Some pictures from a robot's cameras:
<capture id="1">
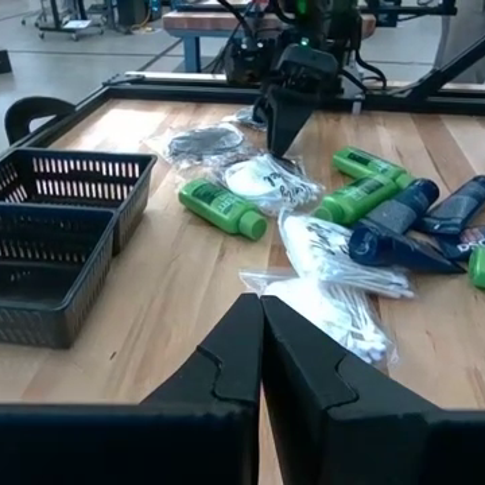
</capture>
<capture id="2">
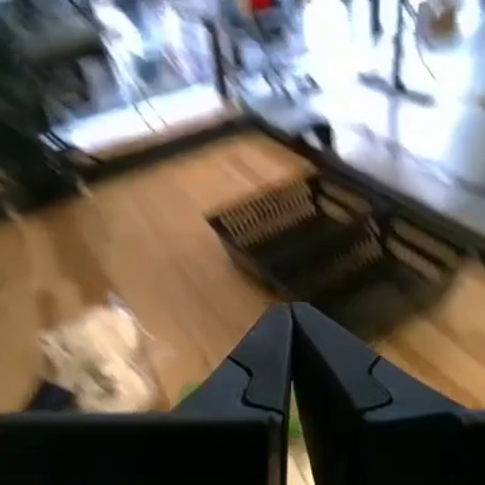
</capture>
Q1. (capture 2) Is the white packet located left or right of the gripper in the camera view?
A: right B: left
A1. B

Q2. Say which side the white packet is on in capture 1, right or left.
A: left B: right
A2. B

